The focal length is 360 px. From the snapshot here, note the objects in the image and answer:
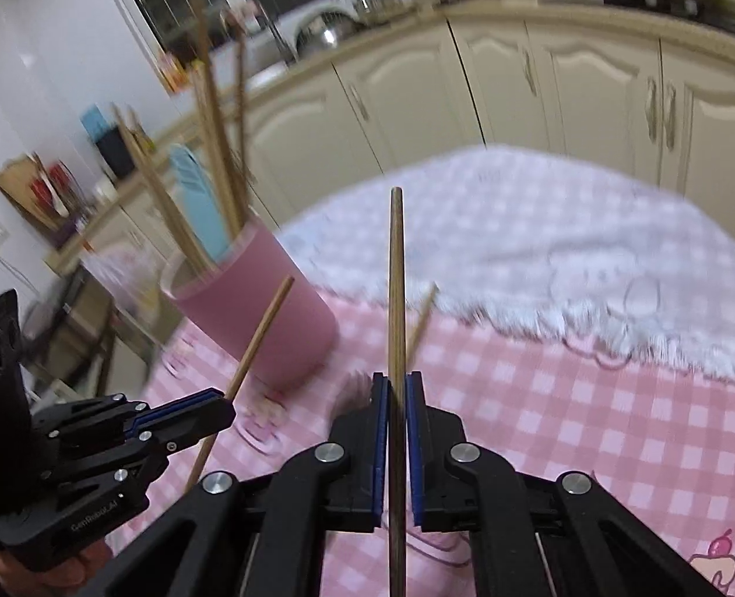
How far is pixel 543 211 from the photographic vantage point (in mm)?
260

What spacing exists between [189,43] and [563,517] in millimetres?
1908

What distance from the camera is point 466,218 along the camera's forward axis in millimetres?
293

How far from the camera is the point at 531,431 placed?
16.7 cm

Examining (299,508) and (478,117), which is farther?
(478,117)

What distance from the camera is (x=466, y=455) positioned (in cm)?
7.8

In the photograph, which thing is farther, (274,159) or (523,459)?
(274,159)

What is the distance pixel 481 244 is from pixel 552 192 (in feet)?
0.278

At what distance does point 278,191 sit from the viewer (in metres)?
1.190

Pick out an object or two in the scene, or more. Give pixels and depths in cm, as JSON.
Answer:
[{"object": "white fringed cloth", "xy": [540, 249], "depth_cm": 23.7}, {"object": "blurred metal spork", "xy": [354, 395], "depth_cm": 22.8}]

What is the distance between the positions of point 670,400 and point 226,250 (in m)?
0.295

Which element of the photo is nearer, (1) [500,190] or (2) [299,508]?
(2) [299,508]

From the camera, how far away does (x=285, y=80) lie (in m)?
0.959

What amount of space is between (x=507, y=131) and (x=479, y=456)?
1.270 metres

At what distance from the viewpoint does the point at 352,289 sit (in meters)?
0.291

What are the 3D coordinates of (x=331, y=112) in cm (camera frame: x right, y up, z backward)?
(-12.6, 60.7, -106.7)

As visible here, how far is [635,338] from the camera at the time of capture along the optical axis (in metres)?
0.162

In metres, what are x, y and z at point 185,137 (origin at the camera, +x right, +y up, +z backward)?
(-0.623, 0.531, -1.010)
